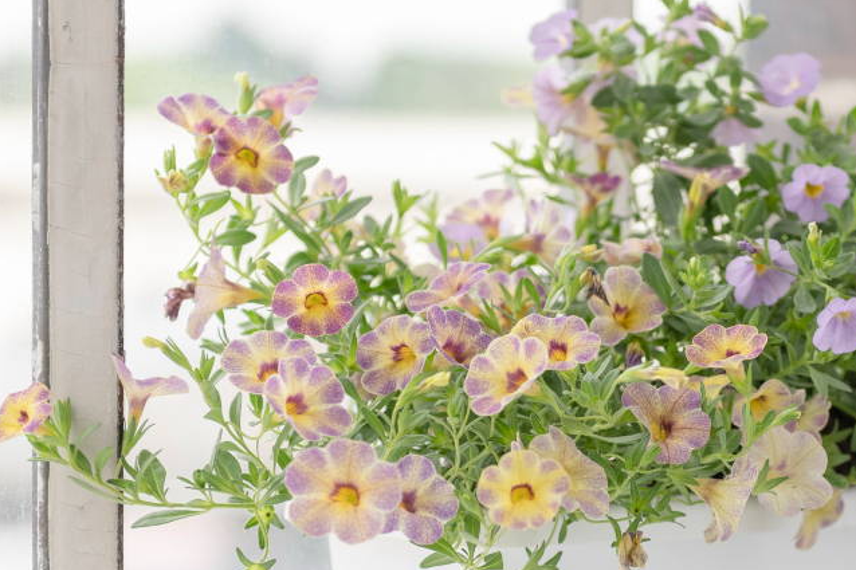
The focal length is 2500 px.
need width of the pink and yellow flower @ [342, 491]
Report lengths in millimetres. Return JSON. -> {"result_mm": 36}
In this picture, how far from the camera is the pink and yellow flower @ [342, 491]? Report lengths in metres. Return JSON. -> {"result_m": 0.769}
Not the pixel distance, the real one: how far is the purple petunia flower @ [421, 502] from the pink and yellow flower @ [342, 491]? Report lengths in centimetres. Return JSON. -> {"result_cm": 2.5}
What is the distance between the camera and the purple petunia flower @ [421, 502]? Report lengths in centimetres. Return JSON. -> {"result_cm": 77.5}
